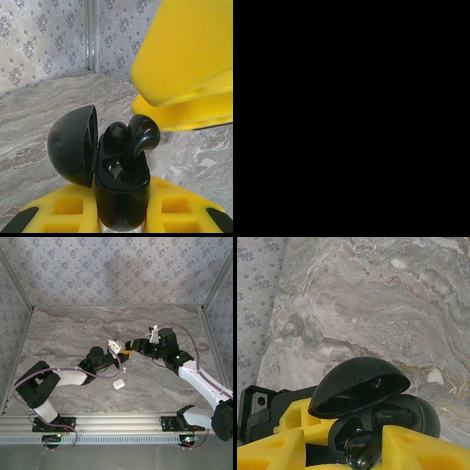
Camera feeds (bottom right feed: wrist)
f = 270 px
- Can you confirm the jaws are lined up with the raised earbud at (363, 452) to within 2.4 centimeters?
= yes
